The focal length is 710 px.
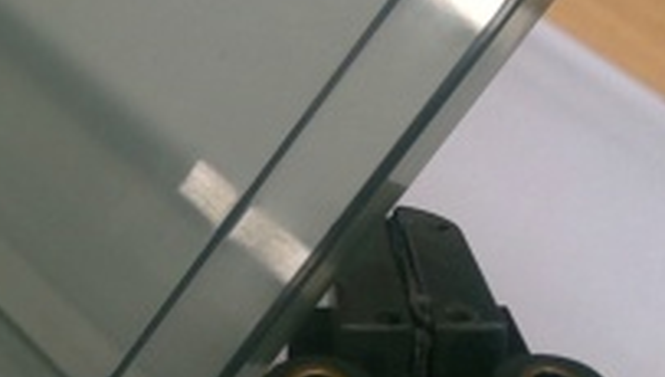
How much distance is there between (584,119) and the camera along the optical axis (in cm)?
18.2

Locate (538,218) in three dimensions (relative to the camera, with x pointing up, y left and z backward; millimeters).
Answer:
(-7, -47, -161)

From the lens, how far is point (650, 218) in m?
0.17

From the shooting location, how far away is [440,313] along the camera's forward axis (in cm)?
7.9

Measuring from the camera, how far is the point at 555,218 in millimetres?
162

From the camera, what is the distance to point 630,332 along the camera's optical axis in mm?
148

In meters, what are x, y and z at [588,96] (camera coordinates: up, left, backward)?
(0.024, -0.067, -0.187)

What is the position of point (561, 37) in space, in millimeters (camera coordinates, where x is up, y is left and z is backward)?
(41, -63, -199)

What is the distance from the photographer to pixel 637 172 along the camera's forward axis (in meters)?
0.17

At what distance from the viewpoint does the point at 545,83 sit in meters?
0.19

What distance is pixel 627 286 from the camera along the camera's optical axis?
0.15 meters

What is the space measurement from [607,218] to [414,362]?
4.10 inches

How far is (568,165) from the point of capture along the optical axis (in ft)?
0.56
